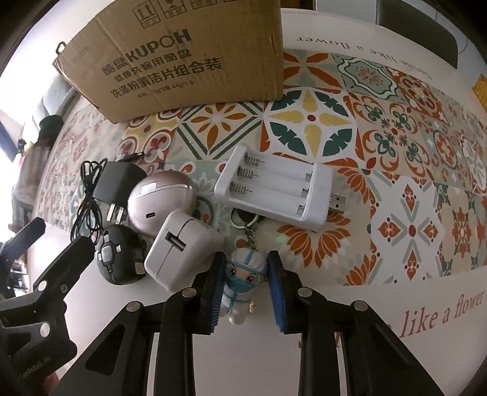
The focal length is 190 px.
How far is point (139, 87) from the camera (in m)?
0.136
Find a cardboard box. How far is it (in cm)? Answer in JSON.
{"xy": [201, 63], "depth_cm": 11.5}
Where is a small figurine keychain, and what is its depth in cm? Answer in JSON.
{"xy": [246, 271], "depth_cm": 10.4}
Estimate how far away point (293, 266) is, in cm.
12.4
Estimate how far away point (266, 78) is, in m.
0.129
